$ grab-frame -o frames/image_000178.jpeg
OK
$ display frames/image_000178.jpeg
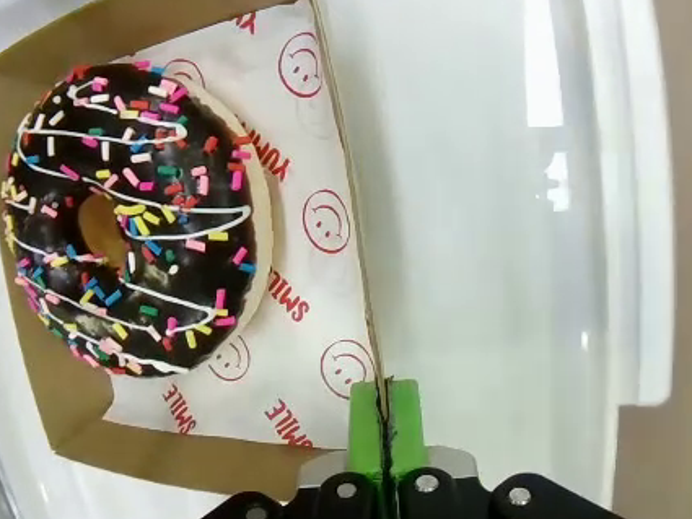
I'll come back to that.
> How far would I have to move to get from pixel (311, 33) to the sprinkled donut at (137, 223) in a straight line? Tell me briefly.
8 centimeters
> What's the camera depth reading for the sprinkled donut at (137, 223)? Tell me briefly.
Approximately 15 centimeters.
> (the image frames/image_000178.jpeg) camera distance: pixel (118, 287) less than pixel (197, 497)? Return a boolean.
True
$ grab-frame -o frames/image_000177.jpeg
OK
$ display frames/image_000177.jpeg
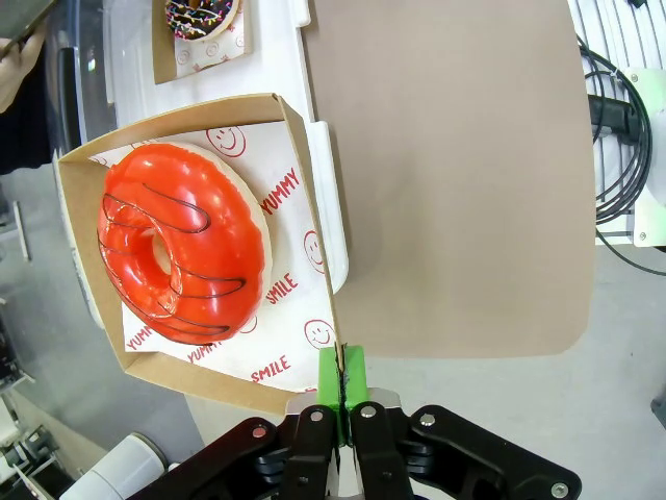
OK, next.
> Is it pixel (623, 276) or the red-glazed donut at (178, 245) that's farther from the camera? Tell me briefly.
Pixel (623, 276) lies farther out.
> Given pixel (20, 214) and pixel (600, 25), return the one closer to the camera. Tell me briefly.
That's pixel (600, 25).
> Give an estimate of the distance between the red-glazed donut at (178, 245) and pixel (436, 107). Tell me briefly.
Roughly 28 centimeters.
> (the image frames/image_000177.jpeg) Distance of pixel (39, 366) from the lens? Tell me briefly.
Maybe 292 centimeters.
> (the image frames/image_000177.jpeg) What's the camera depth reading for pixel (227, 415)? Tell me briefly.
The depth is 194 centimeters.
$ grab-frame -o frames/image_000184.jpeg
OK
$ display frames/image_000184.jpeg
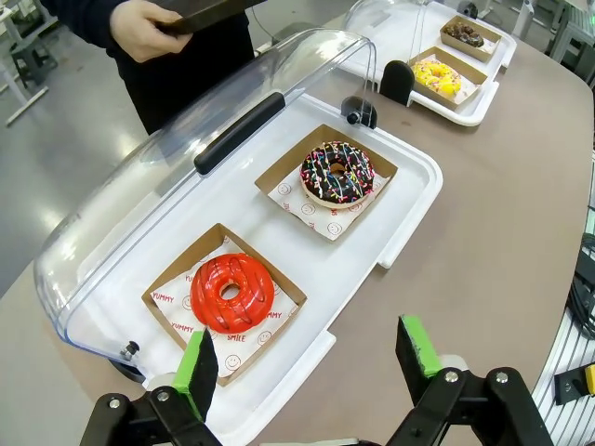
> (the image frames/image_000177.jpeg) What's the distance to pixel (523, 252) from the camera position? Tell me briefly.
I'd say 33 centimeters.
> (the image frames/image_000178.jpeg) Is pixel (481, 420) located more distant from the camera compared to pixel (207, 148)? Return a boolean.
True
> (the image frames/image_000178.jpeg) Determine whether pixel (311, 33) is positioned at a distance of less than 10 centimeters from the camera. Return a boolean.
False
